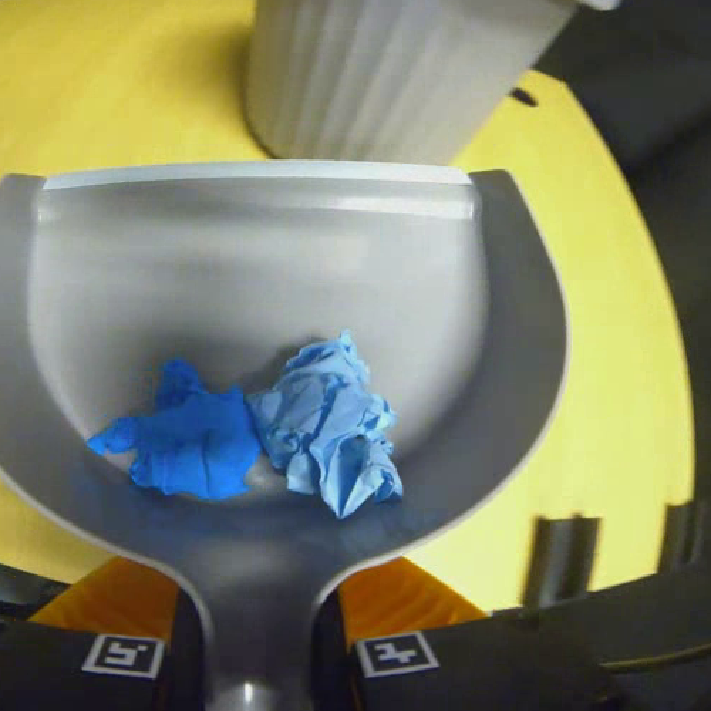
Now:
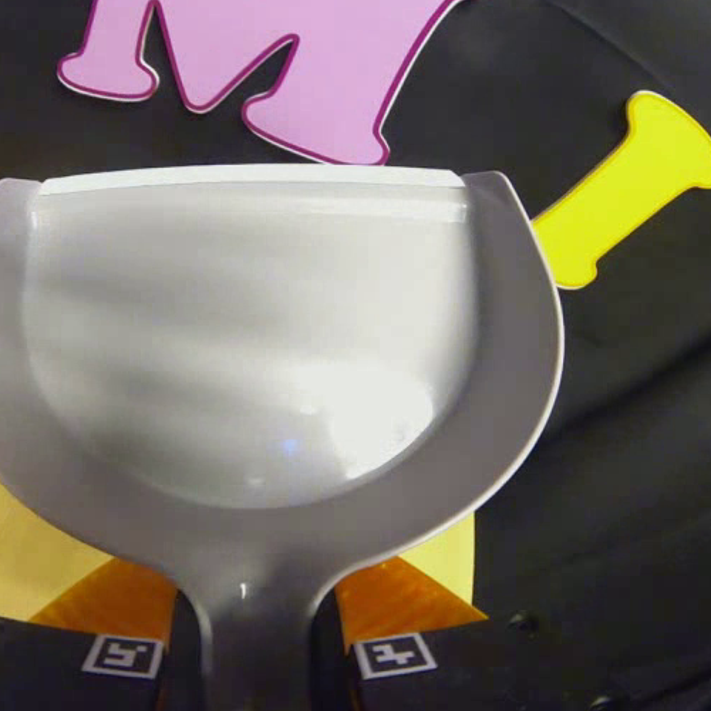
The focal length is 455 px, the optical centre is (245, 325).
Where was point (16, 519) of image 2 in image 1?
hidden
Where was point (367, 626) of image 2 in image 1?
on the gripper
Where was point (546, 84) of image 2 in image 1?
out of view
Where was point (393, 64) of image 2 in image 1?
out of view
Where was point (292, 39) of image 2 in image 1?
out of view
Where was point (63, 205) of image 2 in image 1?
moved
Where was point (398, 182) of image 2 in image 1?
moved
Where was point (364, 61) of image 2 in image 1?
out of view
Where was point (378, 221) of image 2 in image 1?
moved
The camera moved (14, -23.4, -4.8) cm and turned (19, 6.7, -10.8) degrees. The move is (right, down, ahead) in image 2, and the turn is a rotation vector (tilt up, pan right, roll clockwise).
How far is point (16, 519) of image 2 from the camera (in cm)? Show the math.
In image 1: hidden, so can't triangulate
Depth ~ 38.4 cm
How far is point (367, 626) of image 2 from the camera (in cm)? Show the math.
In image 1: it moves with the camera, so can't triangulate
Depth ~ 7.6 cm
